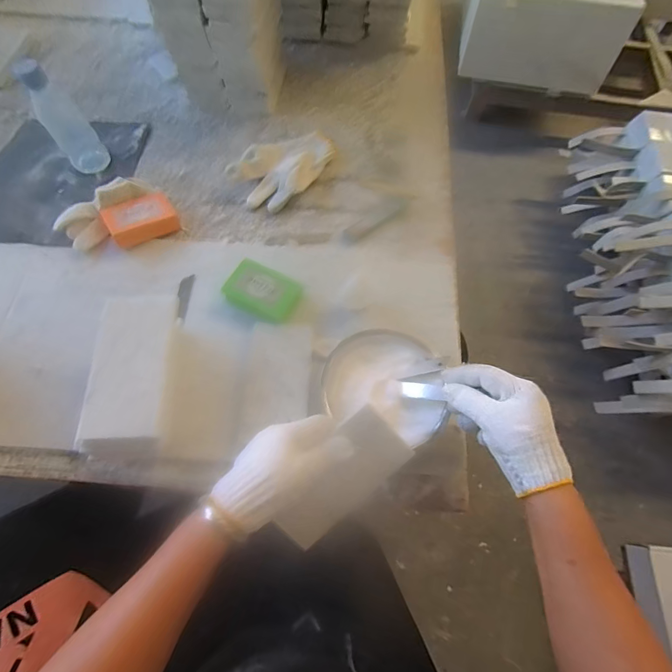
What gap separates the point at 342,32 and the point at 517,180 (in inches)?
47.61

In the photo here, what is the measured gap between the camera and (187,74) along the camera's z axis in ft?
2.13

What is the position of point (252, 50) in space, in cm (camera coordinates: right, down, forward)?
(-13.0, -44.7, 58.5)

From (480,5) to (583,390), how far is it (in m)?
1.50

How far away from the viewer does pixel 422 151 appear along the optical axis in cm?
65.8

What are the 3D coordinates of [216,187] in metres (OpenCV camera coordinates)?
(-0.197, -0.246, 0.617)

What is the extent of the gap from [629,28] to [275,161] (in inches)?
68.23

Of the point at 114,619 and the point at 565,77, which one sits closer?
the point at 114,619

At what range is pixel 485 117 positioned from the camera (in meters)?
1.74

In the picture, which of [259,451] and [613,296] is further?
[613,296]

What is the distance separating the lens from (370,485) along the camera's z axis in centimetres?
38.0

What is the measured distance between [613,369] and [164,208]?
1470mm

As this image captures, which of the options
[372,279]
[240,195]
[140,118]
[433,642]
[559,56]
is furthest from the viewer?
[559,56]

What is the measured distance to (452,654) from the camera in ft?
3.56

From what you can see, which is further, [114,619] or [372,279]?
[372,279]

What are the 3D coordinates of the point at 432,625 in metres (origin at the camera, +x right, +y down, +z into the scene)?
(0.291, 0.869, 1.122)

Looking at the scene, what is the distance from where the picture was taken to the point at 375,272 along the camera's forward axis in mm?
549

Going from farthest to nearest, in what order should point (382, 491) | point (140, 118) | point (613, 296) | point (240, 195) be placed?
point (613, 296) > point (140, 118) > point (240, 195) > point (382, 491)

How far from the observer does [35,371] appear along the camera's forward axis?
18.66 inches

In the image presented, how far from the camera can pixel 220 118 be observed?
0.68 meters

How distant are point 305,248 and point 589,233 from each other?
52.13 inches

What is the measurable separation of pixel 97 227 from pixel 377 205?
16.91 inches

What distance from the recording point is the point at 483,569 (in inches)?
43.40
